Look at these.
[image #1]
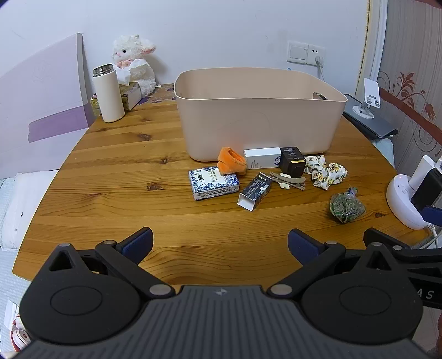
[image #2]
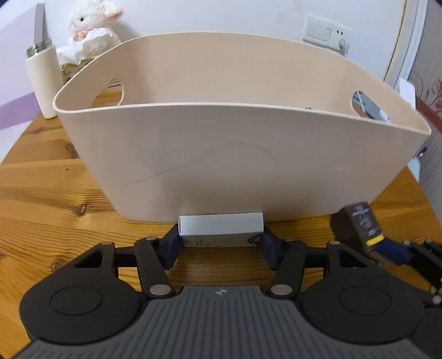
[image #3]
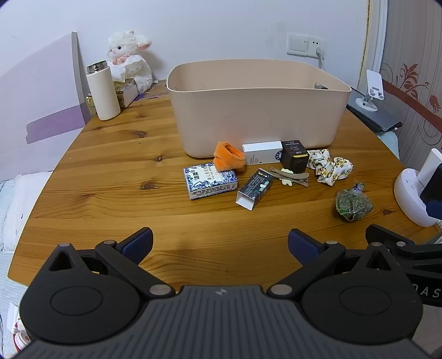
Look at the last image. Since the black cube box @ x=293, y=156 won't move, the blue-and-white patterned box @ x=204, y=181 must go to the right in the image to meet it.
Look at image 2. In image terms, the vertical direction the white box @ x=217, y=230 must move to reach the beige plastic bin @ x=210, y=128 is up.
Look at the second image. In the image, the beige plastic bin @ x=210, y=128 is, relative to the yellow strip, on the left.
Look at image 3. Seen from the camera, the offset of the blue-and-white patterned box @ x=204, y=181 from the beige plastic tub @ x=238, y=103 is 0.043 meters left, 0.101 meters down and 0.010 meters forward.
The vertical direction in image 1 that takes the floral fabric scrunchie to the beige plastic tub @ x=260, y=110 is up.
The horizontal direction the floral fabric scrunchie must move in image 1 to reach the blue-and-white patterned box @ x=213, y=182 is left.
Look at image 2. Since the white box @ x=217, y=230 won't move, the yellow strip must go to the left in the image to meet it.
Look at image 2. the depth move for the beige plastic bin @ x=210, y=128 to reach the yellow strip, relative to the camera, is farther
